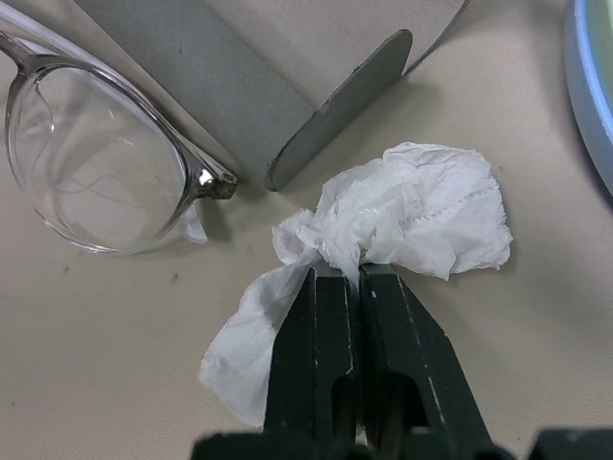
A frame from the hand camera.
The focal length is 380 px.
How far off is the crumpled white tissue located at 413,216 from whoever took this picture? Tell me briefly.
Somewhere near 92 mm.
Distance of the surface at 173,379 from the lens? Tell me briefly.
Around 100 mm.
Pick the nearer of the surface at 233,403 and the surface at 541,155. Tell me briefly.
The surface at 233,403, by the look of it.
Let me know the depth of the surface at 201,189. Tell me briefly.
I'd say 105 mm.
